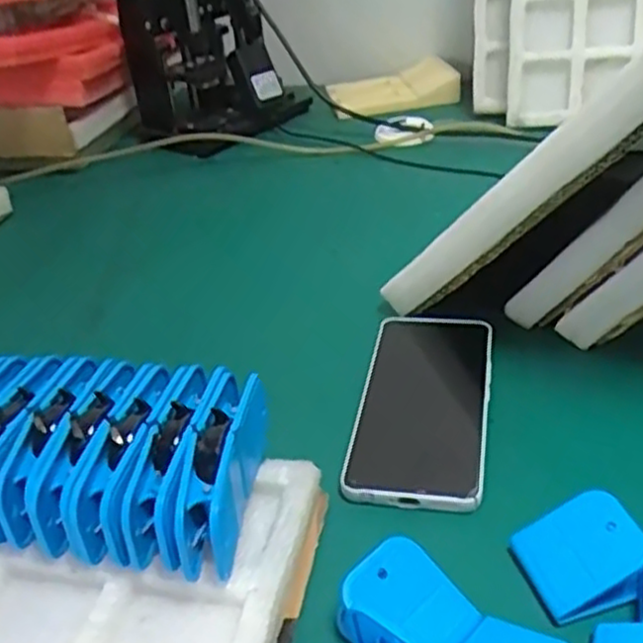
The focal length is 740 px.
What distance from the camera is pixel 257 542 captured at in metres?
0.364

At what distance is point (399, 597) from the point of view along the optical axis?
0.336 meters

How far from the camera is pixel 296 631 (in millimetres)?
348

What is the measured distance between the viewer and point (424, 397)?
68.1cm

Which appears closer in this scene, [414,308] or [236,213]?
[414,308]

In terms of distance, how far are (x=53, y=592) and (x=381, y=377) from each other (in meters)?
0.364

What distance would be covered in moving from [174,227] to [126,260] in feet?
0.298

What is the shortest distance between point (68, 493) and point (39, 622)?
5.8 cm

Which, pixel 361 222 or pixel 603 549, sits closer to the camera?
pixel 603 549

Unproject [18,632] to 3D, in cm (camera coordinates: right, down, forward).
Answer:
(-13.6, 13.9, 33.5)

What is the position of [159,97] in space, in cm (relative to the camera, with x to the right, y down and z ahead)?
(-21.2, -29.4, 96.4)

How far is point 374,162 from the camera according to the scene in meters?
0.884

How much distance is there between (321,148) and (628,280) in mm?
508

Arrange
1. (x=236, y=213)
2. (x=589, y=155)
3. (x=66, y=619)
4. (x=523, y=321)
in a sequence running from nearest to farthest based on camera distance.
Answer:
(x=66, y=619) → (x=589, y=155) → (x=523, y=321) → (x=236, y=213)

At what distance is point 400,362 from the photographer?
2.161ft

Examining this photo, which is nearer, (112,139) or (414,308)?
(414,308)

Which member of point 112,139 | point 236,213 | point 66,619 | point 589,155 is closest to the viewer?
point 66,619

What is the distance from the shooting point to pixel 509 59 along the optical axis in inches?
34.25

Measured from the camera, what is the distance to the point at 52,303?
2.160 ft

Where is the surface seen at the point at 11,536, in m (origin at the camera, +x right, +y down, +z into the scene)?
(-0.152, 0.106, 0.367)

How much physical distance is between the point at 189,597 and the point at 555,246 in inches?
12.40

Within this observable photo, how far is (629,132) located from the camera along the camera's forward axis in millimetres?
382

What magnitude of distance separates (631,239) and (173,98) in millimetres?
693
